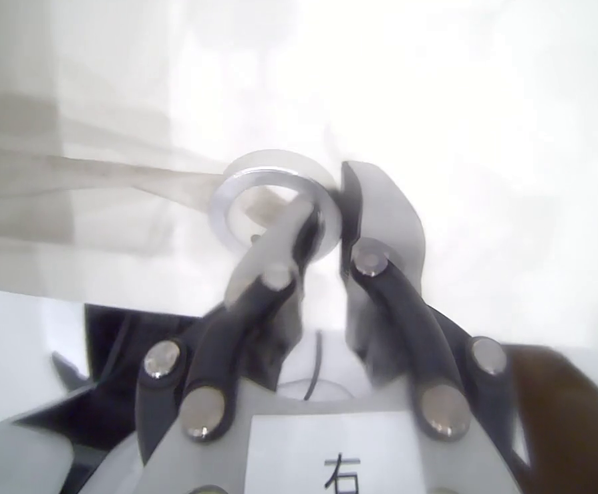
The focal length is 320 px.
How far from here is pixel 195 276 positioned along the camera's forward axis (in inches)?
11.48

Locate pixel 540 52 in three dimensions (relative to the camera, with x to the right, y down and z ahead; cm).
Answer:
(16.3, -12.9, 17.9)

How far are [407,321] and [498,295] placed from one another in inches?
9.84

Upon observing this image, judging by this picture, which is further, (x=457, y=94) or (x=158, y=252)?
(x=158, y=252)

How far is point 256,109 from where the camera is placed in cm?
21.7

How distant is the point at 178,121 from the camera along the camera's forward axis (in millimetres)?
227

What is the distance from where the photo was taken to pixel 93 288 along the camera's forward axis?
1.007ft

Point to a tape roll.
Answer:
(278, 207)

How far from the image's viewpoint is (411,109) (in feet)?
0.680

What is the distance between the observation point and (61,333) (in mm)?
878

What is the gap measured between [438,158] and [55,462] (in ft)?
1.923

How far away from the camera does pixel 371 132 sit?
21.8cm

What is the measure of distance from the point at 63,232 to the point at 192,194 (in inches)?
4.67

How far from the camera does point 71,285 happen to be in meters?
0.307

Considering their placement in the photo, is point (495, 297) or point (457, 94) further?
point (495, 297)

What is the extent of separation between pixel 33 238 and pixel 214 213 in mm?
167

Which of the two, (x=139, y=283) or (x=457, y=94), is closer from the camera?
(x=457, y=94)

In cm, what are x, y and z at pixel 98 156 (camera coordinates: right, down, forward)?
(-15.1, -6.8, 24.5)
